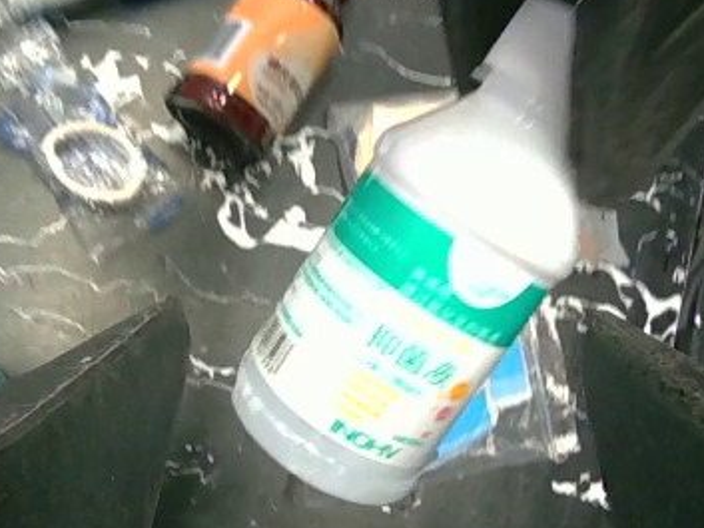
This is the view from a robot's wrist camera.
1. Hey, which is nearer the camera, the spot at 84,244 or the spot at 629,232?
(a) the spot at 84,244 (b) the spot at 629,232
(a)
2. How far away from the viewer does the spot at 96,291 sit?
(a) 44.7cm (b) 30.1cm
(b)
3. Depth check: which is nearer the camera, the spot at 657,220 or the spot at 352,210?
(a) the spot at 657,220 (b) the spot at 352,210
(b)
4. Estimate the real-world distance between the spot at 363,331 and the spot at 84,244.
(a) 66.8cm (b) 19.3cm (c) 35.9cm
(b)
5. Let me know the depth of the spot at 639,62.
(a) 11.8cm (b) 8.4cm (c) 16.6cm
(a)
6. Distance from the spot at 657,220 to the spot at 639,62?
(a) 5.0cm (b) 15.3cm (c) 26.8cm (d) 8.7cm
(c)
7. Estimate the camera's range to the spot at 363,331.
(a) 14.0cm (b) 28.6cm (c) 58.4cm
(a)
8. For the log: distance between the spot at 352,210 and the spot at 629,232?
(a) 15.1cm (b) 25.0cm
(b)
